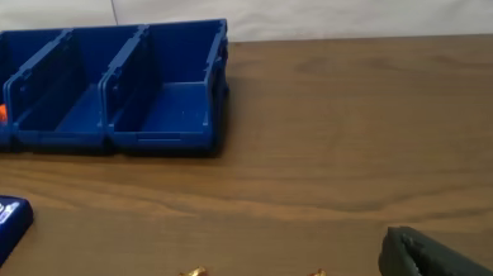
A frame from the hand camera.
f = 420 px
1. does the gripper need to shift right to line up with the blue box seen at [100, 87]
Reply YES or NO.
NO.
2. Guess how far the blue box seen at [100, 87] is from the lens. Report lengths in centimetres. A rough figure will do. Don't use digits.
Thirty-eight centimetres.
